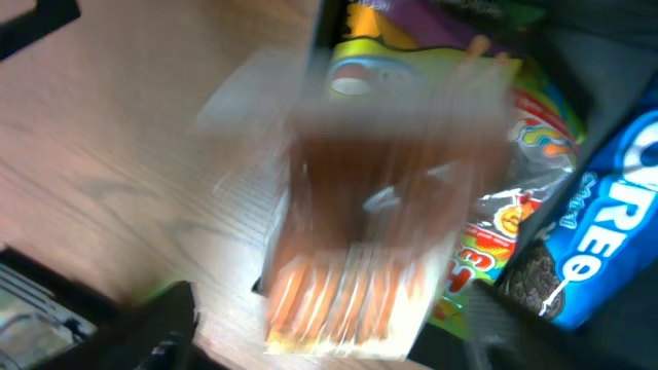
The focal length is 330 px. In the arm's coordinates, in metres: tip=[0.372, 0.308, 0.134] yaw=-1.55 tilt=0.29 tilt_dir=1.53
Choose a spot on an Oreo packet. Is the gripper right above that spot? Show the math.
Oreo packet: pixel (592, 248)
Spot straight below the gripper: (359, 224)
Error right in the picture ≈ 0.110 m
Error up in the picture ≈ -0.028 m
Picture right, in the arm's axes = (cos(yaw), sin(yaw)) = (cos(-1.55), sin(-1.55)) = (0.021, -1.000)
Picture up, in the arm's axes = (-sin(yaw), cos(yaw)) = (1.000, 0.021)
Move = error right · picture right + error up · picture up = 0.110 · (0.021, -1.000) + (-0.028) · (1.000, 0.021) = (-0.026, -0.111) m
Goal = tip + move = (0.372, 0.308) + (-0.026, -0.111) = (0.346, 0.197) m
Length of the move = √((-0.026)² + (-0.111)²) = 0.114 m
Lined up (within 0.02 m)? 0.114 ≥ 0.02, so no
